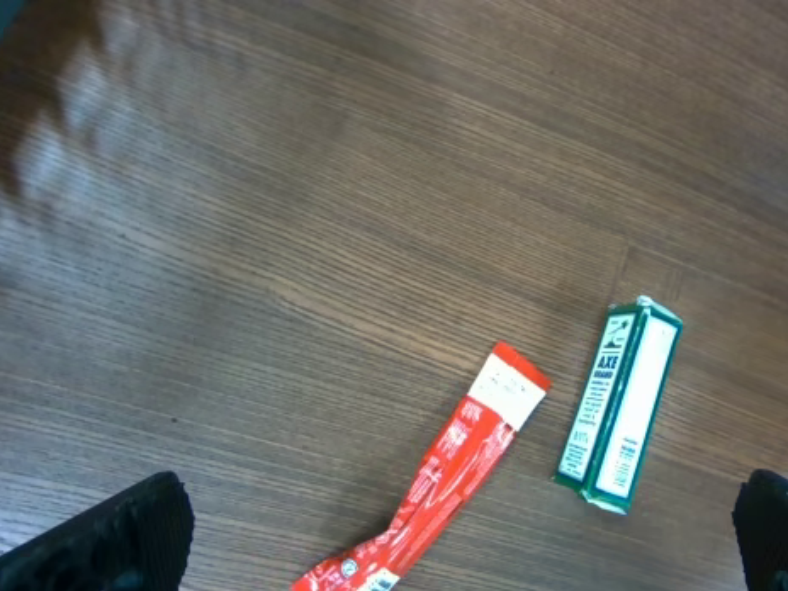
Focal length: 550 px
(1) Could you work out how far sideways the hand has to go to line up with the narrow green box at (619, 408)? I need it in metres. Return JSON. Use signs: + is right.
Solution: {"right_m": 0.071}
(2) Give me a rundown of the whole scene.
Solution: A slim red packet with a white band and a narrow green and white box lie on a dark brown wood-grain surface. Dark gripper tips show at the lower left and right edges. Part of something teal is just visible in the top left corner, with shiny reflections on the surface near it.
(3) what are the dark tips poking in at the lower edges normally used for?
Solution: Gripping and picking up objects
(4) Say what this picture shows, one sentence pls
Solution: A close view from above of a red packet and a small green and white box on a brown wood-grain surface, between two dark gripper tips.
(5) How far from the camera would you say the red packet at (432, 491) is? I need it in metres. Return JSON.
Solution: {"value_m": 0.247}
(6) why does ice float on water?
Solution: Water expands as it freezes, so ice is less dense than liquid water.
